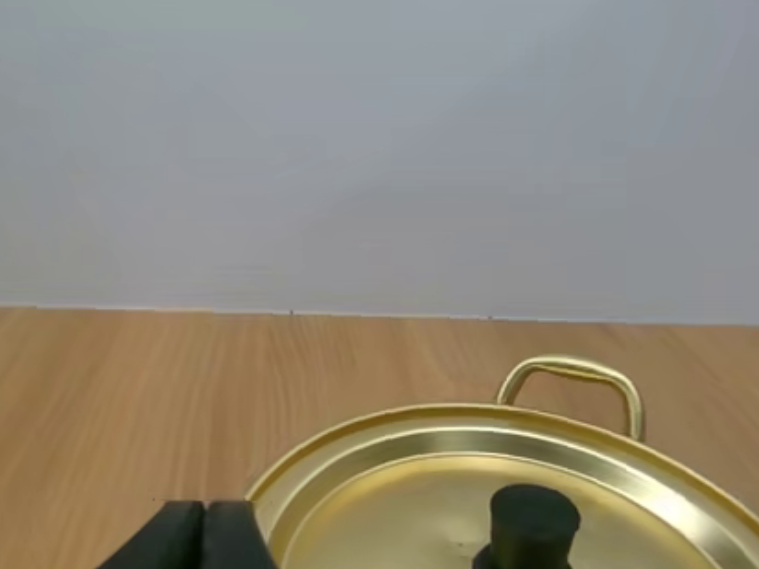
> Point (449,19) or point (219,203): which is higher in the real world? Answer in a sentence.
Point (449,19) is higher.
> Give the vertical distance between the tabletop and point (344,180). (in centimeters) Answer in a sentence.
It's 9.5 centimetres up.
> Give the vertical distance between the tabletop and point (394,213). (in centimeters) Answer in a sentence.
It's 7.4 centimetres up.
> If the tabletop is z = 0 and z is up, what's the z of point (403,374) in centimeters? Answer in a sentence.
It's 0.0 centimetres up.
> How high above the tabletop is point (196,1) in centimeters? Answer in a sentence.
It's 20.0 centimetres up.
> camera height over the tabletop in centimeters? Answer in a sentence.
It's 22.8 centimetres up.
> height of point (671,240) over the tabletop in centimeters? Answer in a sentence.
It's 6.0 centimetres up.
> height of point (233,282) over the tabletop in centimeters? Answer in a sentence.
It's 2.2 centimetres up.
